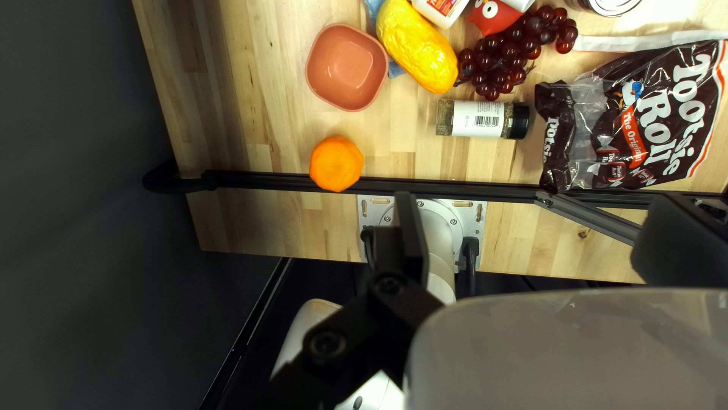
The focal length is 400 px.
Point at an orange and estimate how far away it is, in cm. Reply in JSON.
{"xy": [337, 157], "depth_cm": 51.7}
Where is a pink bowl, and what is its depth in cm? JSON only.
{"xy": [347, 66], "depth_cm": 49.8}
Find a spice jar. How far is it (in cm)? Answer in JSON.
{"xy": [468, 119], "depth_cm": 47.3}
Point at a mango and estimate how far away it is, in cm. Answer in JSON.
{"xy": [415, 44], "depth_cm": 43.8}
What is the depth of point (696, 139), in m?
0.445
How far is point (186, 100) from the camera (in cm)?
57.2
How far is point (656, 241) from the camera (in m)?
0.138
